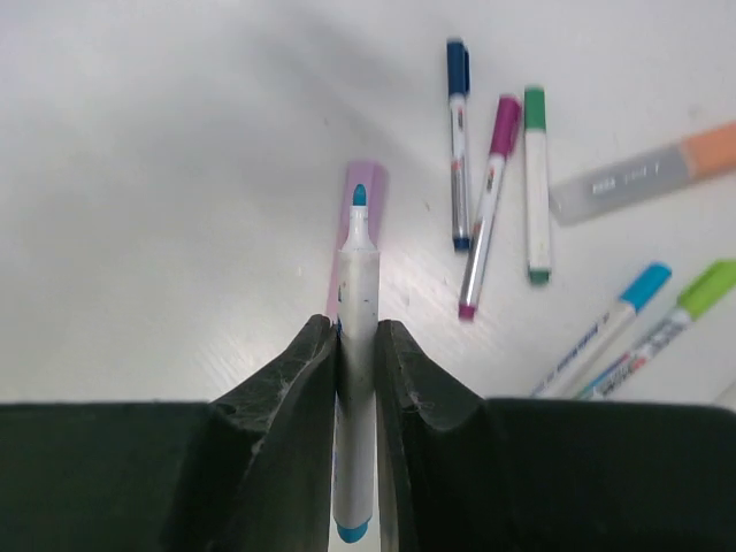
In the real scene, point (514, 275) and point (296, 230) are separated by 13.7 cm, point to point.
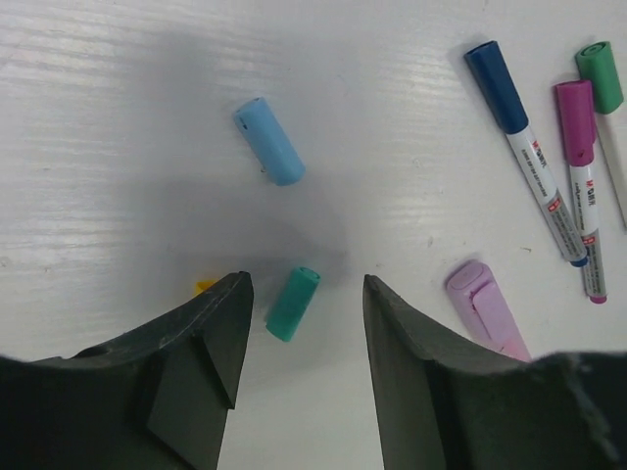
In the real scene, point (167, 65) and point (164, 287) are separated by 7.9 cm, point to point.
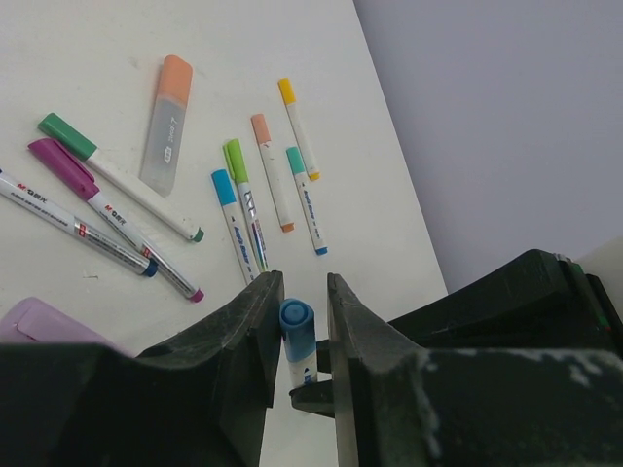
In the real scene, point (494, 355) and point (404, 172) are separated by 68.3 cm, point to point.
